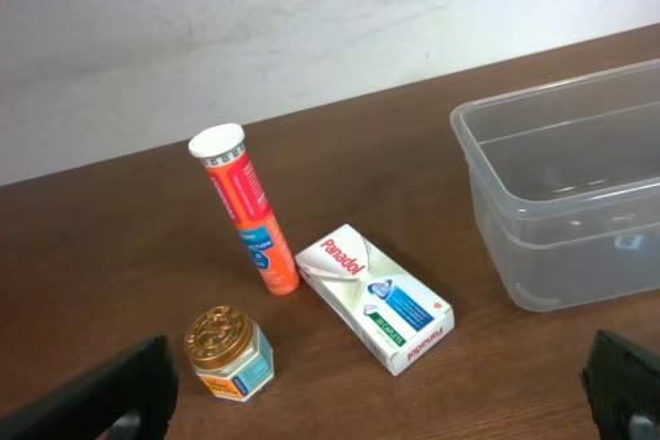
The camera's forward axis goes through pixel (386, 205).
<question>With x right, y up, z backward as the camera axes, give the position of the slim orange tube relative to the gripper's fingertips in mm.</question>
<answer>(-100, 70, -160)</answer>
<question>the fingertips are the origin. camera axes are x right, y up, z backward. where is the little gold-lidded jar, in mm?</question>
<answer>(-89, -48, -148)</answer>
